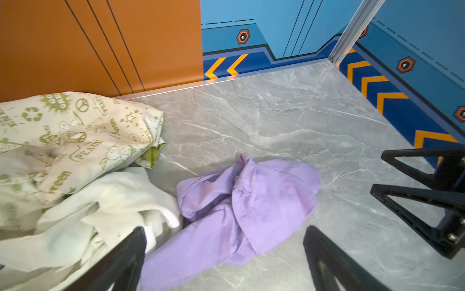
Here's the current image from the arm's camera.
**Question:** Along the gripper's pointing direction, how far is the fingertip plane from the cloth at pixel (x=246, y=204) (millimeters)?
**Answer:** 166

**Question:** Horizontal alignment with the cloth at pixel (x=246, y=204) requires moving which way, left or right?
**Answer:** right

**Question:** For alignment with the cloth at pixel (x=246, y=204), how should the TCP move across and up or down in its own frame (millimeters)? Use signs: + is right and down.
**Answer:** (37, 150)

